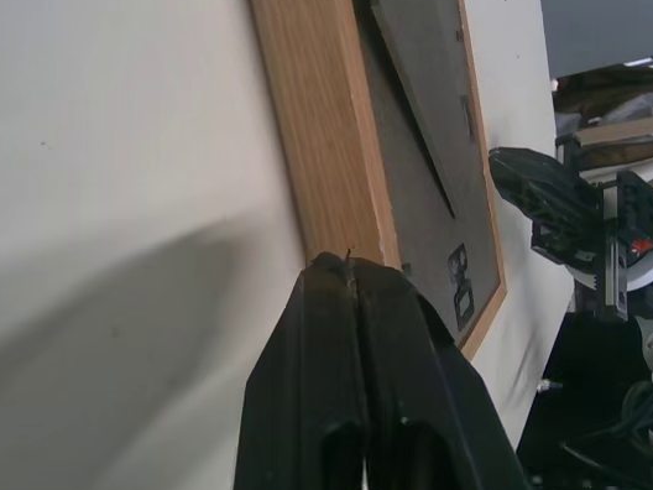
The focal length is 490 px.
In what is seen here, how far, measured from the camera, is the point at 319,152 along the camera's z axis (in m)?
0.119

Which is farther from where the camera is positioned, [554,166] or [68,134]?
[554,166]

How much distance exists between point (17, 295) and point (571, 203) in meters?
0.247

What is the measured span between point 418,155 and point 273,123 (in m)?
0.050

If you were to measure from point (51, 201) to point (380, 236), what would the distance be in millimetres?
73

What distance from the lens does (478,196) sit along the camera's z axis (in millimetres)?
216

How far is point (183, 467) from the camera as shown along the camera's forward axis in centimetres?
9.8

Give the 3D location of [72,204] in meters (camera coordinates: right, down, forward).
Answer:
(-0.043, -0.007, 0.080)

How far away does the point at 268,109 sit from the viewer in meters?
0.123

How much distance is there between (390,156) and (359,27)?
0.033 m

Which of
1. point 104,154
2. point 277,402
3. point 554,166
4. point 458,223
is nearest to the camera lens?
point 277,402

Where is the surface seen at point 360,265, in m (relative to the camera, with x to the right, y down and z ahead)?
(0.006, 0.004, 0.086)

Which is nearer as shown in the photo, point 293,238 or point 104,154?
point 104,154

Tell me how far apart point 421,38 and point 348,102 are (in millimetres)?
60

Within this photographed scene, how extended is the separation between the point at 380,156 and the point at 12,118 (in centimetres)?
8.1

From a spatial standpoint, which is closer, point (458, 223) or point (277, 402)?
point (277, 402)

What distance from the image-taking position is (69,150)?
8.0cm

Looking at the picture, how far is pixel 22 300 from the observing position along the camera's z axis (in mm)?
74

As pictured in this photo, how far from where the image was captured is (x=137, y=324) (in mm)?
90

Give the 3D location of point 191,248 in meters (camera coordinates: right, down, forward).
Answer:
(-0.028, 0.001, 0.101)

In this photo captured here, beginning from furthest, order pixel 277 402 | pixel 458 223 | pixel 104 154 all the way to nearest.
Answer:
pixel 458 223 → pixel 104 154 → pixel 277 402

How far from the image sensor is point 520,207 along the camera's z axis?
255 mm

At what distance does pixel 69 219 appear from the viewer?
8.0 centimetres
